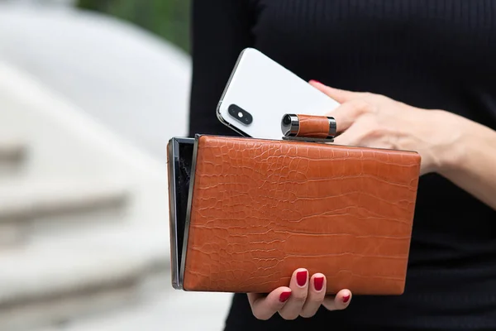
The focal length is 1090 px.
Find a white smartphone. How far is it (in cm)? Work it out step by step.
Pixel: (266, 97)
Edge pixels: (221, 96), (338, 103)
Apparent size = √((338 − 221)² + (103 − 96)²) = 117 px
True size ≈ 10.9 cm
Distance = focal length × true size ÷ apparent size = 1090 × 10.9 ÷ 117 = 101.5 cm
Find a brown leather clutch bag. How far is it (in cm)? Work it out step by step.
Pixel: (289, 212)
Edge pixels: (170, 209), (411, 214)
Apparent size = √((411 − 170)² + (214 − 209)²) = 241 px
True size ≈ 20.6 cm
Distance = focal length × true size ÷ apparent size = 1090 × 20.6 ÷ 241 = 93.2 cm
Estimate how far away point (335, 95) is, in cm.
103.1
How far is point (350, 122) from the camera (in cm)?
99.2
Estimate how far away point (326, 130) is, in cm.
95.2
